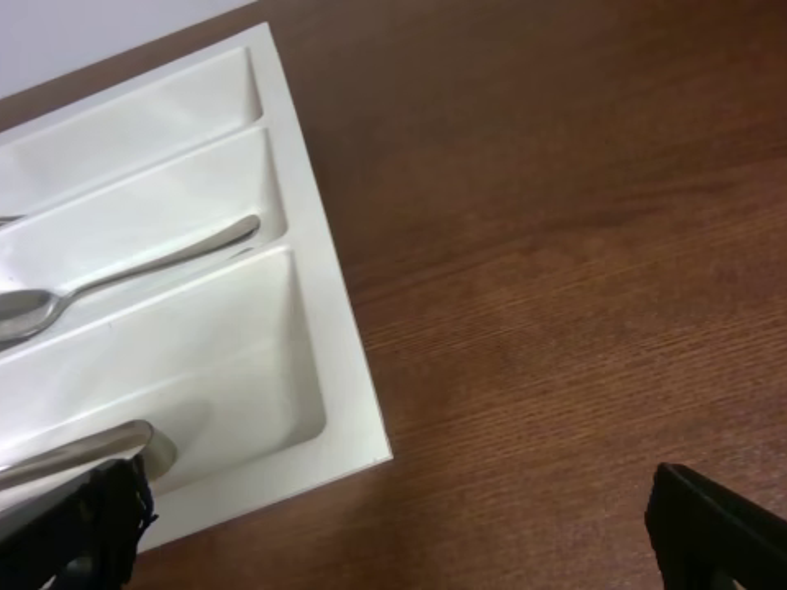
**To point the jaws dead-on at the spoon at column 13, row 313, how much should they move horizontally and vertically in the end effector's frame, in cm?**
22.1 cm left, then 6.8 cm down

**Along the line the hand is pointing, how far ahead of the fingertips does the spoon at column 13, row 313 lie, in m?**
0.201 m

